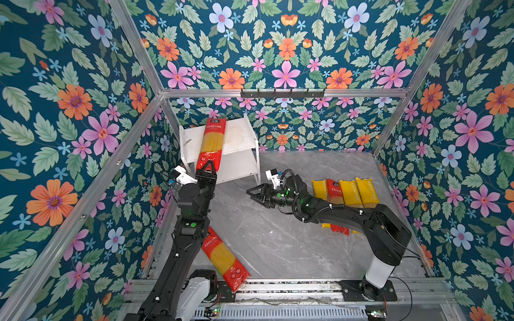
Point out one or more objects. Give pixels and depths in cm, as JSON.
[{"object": "aluminium front rail", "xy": [430, 293], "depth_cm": 76.2}]
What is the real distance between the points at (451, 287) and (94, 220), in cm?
130.6
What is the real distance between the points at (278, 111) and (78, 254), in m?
0.958
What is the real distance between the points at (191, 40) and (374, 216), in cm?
91.4
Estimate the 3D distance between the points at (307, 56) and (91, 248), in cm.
105.1
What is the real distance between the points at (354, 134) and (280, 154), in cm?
45.7
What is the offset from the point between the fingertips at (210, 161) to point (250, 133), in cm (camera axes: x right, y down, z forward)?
13.7, -12.5, 9.6
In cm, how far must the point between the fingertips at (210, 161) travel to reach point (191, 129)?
23.0
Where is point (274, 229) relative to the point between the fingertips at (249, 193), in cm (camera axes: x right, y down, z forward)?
10.0, 18.7, 15.0
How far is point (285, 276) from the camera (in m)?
0.796
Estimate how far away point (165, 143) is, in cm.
104.6
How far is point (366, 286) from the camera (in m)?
0.667
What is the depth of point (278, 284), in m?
0.784
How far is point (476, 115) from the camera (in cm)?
65.3
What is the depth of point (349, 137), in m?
1.192
